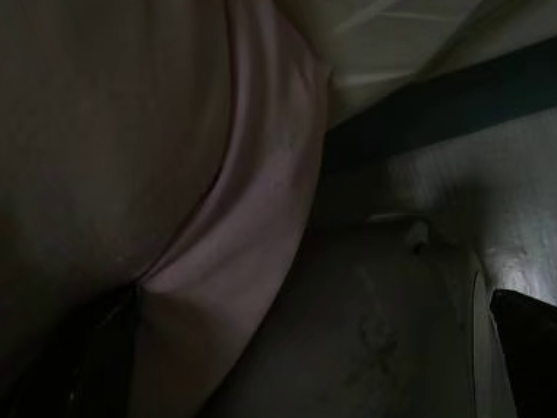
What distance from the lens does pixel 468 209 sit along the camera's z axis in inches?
22.11

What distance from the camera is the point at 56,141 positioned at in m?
0.079

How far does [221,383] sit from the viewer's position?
0.127 m

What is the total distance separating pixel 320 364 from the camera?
0.431ft

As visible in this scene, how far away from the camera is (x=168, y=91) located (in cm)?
9.3

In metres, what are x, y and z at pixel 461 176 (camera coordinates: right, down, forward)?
(0.173, -0.031, 0.565)

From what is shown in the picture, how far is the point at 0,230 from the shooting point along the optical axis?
0.078m

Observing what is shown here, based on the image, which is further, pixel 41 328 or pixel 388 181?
pixel 388 181

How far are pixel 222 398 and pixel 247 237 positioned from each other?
35 millimetres

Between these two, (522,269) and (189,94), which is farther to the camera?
(522,269)

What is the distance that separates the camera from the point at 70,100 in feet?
0.255

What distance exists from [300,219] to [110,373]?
0.057 m

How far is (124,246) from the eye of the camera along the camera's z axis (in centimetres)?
9.7

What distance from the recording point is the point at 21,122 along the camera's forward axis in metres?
0.074

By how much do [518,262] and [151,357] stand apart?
498mm

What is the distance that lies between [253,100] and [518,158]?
0.481 m

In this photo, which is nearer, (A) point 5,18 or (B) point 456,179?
(A) point 5,18

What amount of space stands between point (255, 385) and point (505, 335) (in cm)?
5.3

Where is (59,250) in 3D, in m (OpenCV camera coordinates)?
(-0.033, 0.006, 0.088)

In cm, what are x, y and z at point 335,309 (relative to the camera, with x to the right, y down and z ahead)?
(1.4, 2.4, 14.4)

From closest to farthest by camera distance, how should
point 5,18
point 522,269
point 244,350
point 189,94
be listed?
point 5,18 < point 189,94 < point 244,350 < point 522,269

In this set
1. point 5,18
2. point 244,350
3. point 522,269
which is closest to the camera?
point 5,18

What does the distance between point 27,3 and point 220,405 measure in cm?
8.6
